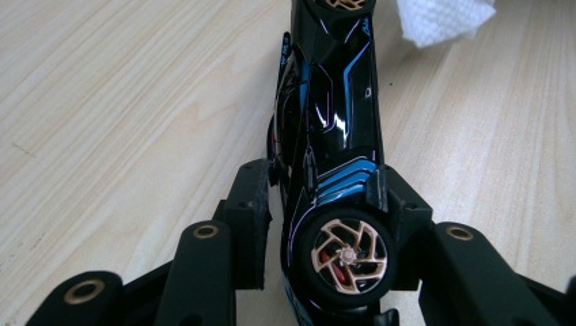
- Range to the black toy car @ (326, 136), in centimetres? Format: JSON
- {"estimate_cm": 8.3}
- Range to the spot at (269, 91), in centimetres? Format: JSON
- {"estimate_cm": 16.9}
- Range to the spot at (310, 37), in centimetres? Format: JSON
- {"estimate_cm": 9.0}
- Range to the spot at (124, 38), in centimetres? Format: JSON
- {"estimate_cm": 19.5}
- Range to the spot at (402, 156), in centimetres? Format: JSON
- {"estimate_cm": 14.7}
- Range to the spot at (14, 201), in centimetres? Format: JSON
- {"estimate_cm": 15.0}
